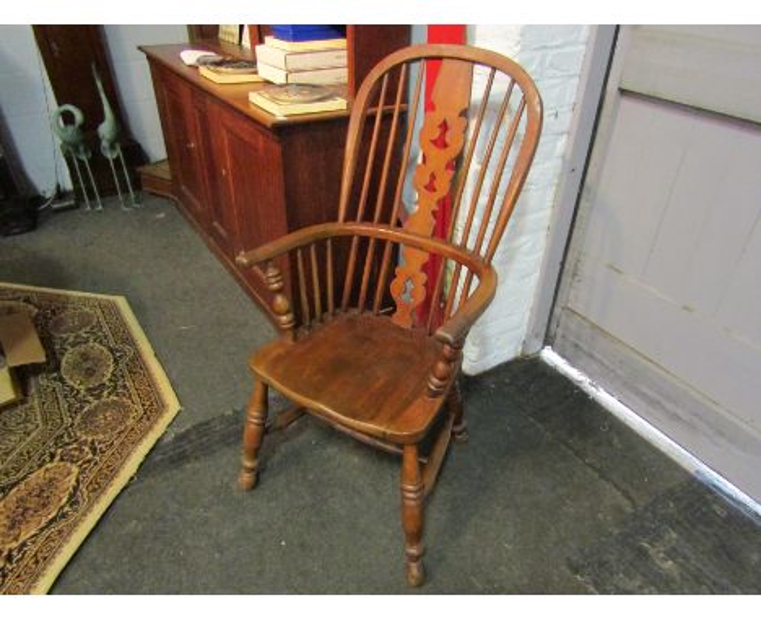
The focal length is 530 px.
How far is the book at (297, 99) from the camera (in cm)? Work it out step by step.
Opposite edges: (249, 102), (346, 100)
Real size ≈ 26.7 cm
Size in pixels = √((346 − 249)² + (102 − 100)²) = 97 px
Distance from the camera = focal length × real size / size in pixels = 530 × 26.7 / 97 = 145.9 cm
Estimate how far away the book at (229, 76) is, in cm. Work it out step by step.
Opposite edges: (200, 74), (261, 78)
Real size ≈ 20.6 cm
Size in pixels = √((261 − 200)² + (78 − 74)²) = 61 px
Distance from the camera = focal length × real size / size in pixels = 530 × 20.6 / 61 = 179.0 cm
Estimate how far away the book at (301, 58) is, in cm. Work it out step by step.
Opposite edges: (255, 56), (347, 62)
Real size ≈ 28.1 cm
Size in pixels = √((347 − 255)² + (62 − 56)²) = 92 px
Distance from the camera = focal length × real size / size in pixels = 530 × 28.1 / 92 = 161.9 cm
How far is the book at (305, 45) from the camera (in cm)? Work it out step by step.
Opposite edges: (263, 44), (346, 46)
Real size ≈ 25.2 cm
Size in pixels = √((346 − 263)² + (46 − 44)²) = 83 px
Distance from the camera = focal length × real size / size in pixels = 530 × 25.2 / 83 = 160.9 cm
